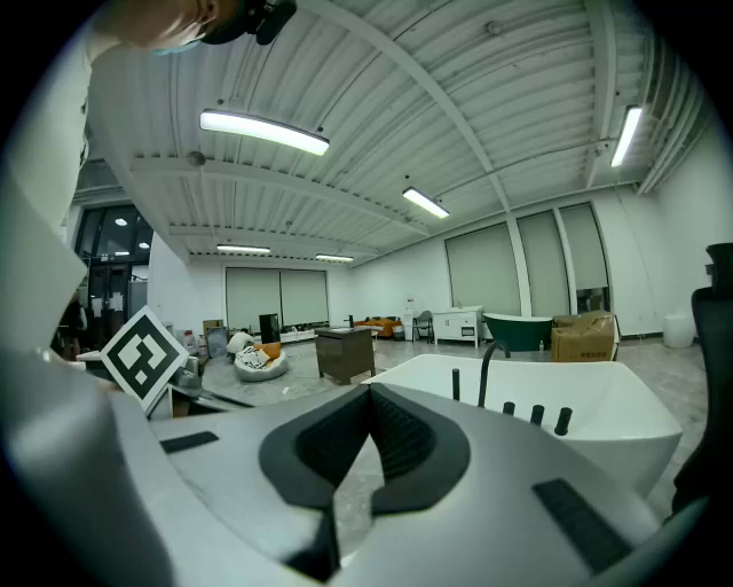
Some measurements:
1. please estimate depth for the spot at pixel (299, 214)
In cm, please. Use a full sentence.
The estimated depth of the spot at pixel (299, 214) from the camera is 305.6 cm.
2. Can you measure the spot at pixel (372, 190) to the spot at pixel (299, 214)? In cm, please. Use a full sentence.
The straight-line distance between the spot at pixel (372, 190) and the spot at pixel (299, 214) is 150.0 cm.
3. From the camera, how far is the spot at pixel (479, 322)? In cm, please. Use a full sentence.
The z-distance from the camera to the spot at pixel (479, 322) is 322.9 cm.
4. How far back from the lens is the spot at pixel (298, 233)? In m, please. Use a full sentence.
The camera sees the spot at pixel (298, 233) at a depth of 3.841 m.
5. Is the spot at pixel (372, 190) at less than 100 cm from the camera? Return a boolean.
False
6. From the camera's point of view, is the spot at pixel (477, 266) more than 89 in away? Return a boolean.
True
